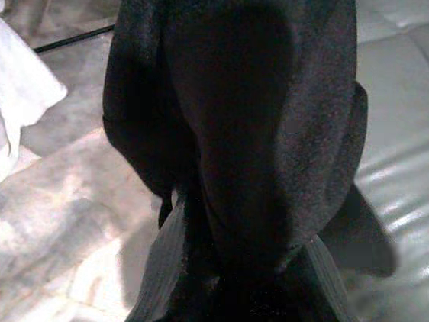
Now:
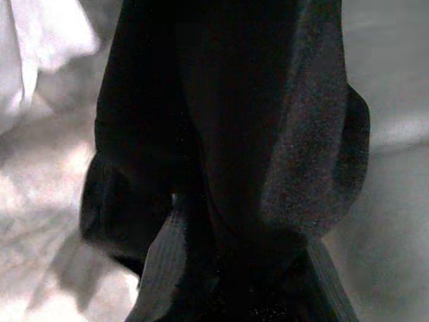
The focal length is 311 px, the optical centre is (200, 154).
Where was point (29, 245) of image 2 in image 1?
[33, 276]
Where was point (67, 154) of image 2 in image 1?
[56, 189]
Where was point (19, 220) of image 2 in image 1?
[21, 255]
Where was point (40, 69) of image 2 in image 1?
[22, 125]
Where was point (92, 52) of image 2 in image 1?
[62, 99]
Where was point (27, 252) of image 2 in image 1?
[31, 282]
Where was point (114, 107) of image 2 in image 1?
on the gripper
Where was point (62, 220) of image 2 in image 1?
[59, 247]
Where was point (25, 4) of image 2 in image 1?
out of view
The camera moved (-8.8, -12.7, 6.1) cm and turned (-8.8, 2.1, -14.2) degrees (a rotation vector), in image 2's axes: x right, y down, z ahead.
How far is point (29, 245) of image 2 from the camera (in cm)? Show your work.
Match in image 1: (33, 276)
Lens distortion: small
Corrected for the turn = (33, 276) rotated by (8.8, -2.1, 14.2) degrees = (6, 182)
Shift in y = 182 - 245 = -63 px
Pixels from centre = 182 - 154 = 28 px
Depth = (focal length * move down - pixels from centre * move ahead) / shift = (311 * (-12.7) - 28 * 6.1) / (-63) = (-3949.7 - 170.8) / (-63) = -4120.5 / (-63) = 65.4 cm
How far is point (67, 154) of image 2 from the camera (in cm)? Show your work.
Match in image 1: (56, 189)
Lens distortion: small
Corrected for the turn = (56, 189) rotated by (8.8, -2.1, 14.2) degrees = (43, 103)
Shift in y = 103 - 154 = -51 px
Pixels from centre = 103 - 154 = -51 px
Depth = (focal length * move down - pixels from centre * move ahead) / shift = (311 * (-12.7) - (-51) * 6.1) / (-51) = (-3949.7 - (-311.1)) / (-51) = -3638.6 / (-51) = 71.3 cm
